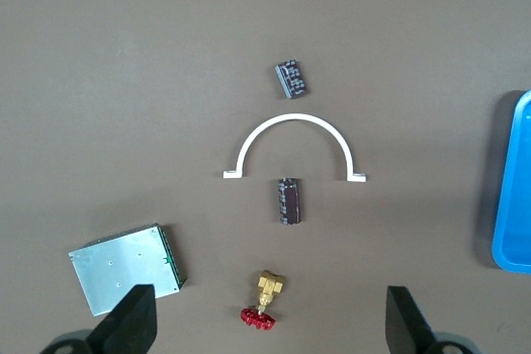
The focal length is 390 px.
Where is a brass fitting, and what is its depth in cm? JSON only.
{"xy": [270, 283], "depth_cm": 56.4}
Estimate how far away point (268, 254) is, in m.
0.580
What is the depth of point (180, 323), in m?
0.589
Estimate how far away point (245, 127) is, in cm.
55.9
